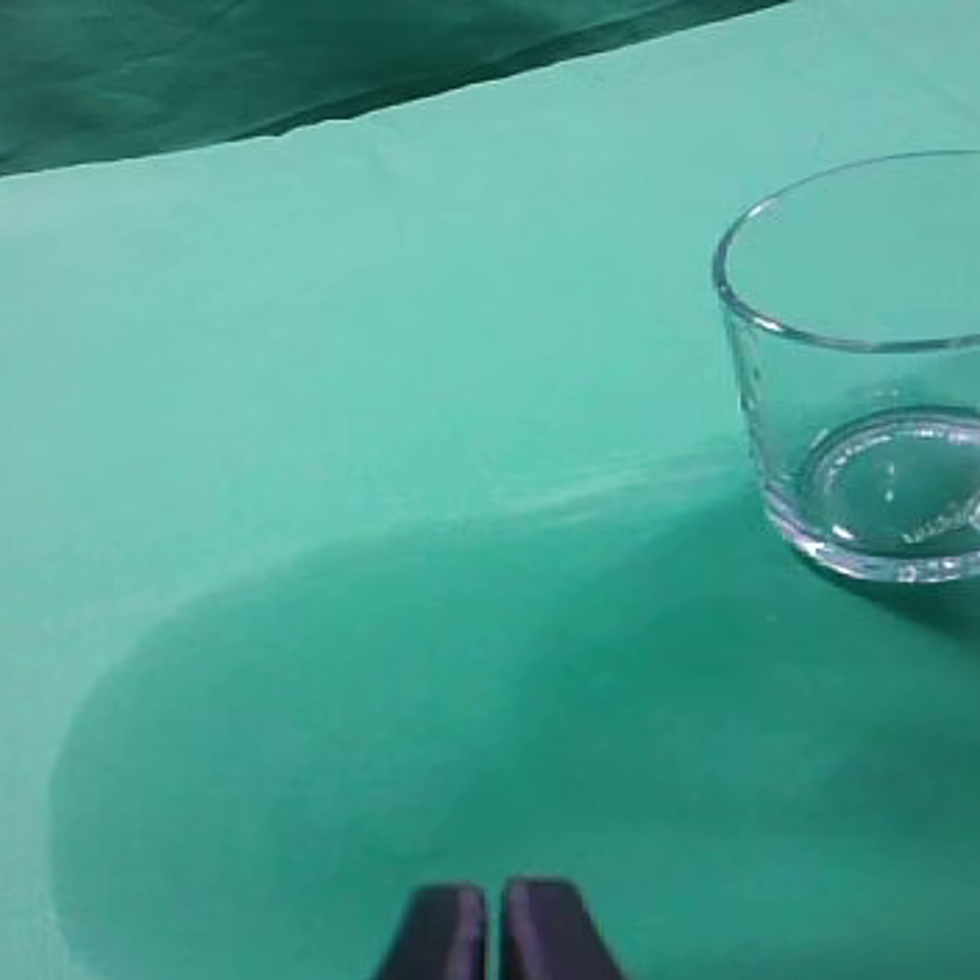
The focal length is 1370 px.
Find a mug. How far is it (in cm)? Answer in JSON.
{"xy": [922, 363], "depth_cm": 28.9}
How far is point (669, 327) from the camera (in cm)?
44.8
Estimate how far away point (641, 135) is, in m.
0.551
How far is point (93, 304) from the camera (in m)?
0.537
